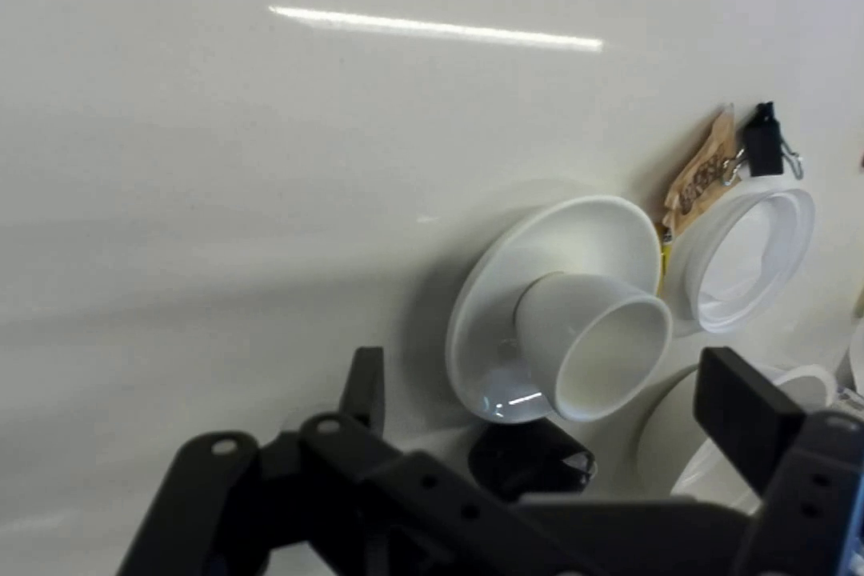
Operator: To push the white saucer located at (586, 237) off the farther of the photo's left and right edges, which side of it do I poke, left or right?
Robot: right
Operator: Would taping a card over the left half of the image leave the white saucer located at (586, 237) mostly uncovered?
Robot: yes
